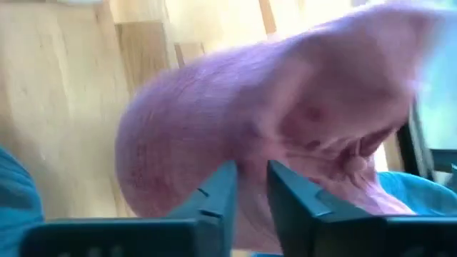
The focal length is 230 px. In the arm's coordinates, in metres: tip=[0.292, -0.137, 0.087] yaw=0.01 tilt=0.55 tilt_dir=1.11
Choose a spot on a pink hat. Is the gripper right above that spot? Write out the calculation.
Pink hat: pixel (271, 113)
Where the gripper would land: (254, 168)
Error right in the image ≈ 0.003 m
Error up in the image ≈ 0.024 m
Image right, in the arm's axes = (cos(yaw), sin(yaw)) = (cos(0.01), sin(0.01)) = (1.000, 0.010)
Image up, in the arm's axes = (-sin(yaw), cos(yaw)) = (-0.010, 1.000)
Move = error right × image right + error up × image up = 0.003 × (1.000, 0.010) + 0.024 × (-0.010, 1.000) = (0.003, 0.024) m
Goal = tip + move = (0.292, -0.137) + (0.003, 0.024) = (0.295, -0.113) m
Distance to move = √(0.003² + 0.024²) = 0.024 m
Lined up (within 0.02 m)? 0.024 ≥ 0.02, so no
